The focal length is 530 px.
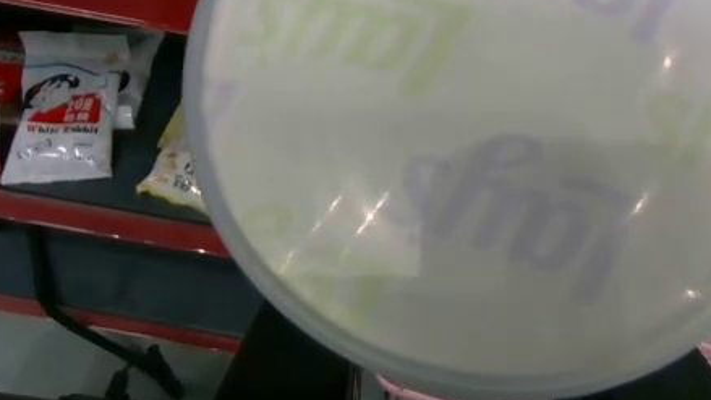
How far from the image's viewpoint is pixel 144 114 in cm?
78.2

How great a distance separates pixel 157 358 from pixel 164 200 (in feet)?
1.705

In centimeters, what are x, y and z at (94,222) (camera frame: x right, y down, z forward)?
(-34.3, 2.9, 73.4)

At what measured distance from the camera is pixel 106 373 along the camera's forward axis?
108.9 centimetres

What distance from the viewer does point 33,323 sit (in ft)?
3.654

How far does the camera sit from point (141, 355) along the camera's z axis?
1.111m

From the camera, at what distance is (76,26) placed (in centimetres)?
79.1

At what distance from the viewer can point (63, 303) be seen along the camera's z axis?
1.079 meters

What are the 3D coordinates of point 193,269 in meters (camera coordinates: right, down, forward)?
(-0.322, 0.139, 1.100)

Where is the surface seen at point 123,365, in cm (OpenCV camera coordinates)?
(-45.5, 32.6, 110.1)

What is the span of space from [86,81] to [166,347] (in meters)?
0.598

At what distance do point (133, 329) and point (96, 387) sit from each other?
13.4cm

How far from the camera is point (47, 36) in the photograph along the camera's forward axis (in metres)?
0.769

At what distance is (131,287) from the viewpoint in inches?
42.85

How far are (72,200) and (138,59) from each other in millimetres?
223

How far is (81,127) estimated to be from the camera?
73.0 centimetres
